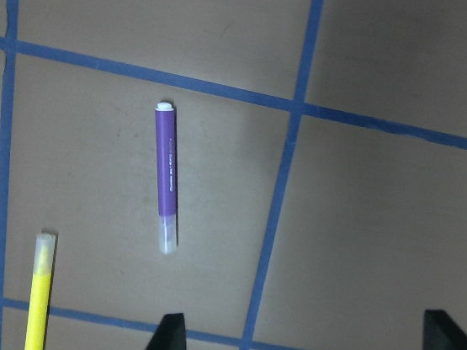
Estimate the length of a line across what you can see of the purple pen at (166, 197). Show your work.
Real span ≈ 13.9 cm
Endpoints: (165, 102), (167, 253)
Span in pixels = sqrt((167 - 165)^2 + (253 - 102)^2) = 151 px
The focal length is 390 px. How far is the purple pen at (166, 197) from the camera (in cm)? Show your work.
Depth = focal length * real span / span in pixels = 390 * 13.9 / 151 = 35.9 cm
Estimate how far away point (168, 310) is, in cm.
38.3
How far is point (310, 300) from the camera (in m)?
0.39
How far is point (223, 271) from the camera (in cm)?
37.5
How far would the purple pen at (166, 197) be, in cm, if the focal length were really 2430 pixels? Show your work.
Depth = focal length * real span / span in pixels = 2430 * 13.9 / 151 = 223.7 cm
